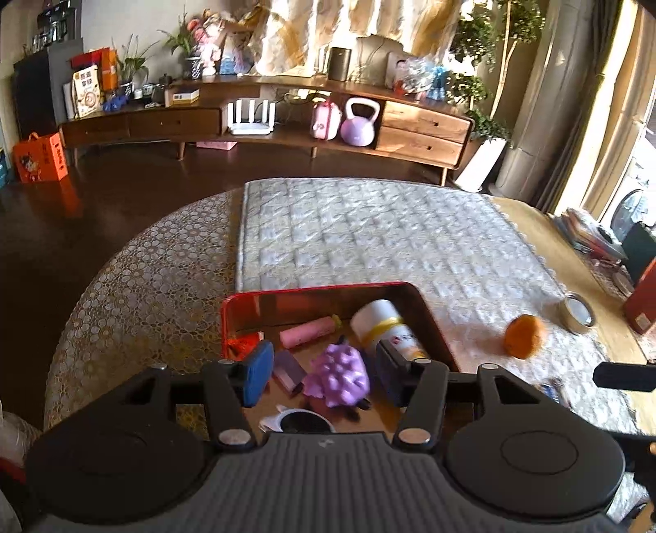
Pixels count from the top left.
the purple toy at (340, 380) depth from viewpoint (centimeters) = 21.8
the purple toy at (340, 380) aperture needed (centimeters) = 5.0
